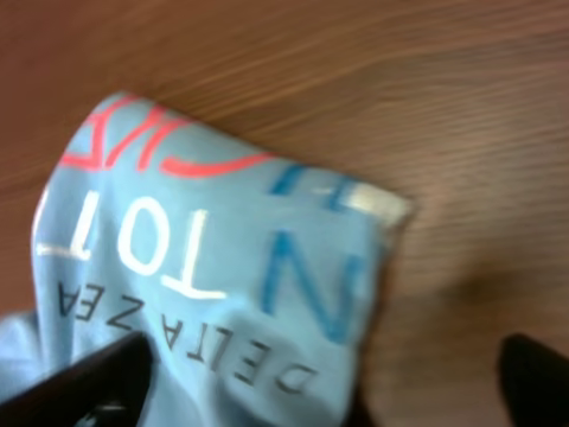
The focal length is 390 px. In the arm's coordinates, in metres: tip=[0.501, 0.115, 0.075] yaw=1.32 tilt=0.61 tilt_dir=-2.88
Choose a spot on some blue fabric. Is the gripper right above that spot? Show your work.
Blue fabric: pixel (206, 242)
Going straight down, the gripper lands at: (383, 307)
Offset right in the picture ~ -0.066 m
Offset up in the picture ~ 0.027 m
Picture right, in the arm's axes = (cos(yaw), sin(yaw)) = (cos(1.32), sin(1.32)) = (0.248, 0.969)
Picture up, in the arm's axes = (-sin(yaw), cos(yaw)) = (-0.969, 0.248)
Move = offset right * picture right + offset up * picture up = -0.066 * (0.248, 0.969) + 0.027 * (-0.969, 0.248) = (-0.043, -0.057) m
New position = tip + move = (0.501, 0.115) + (-0.043, -0.057) = (0.458, 0.058) m
Distance to move = sqrt((-0.043)**2 + (-0.057)**2) = 0.071 m
Lined up (within 0.02 m)? 0.071 >= 0.02, so no
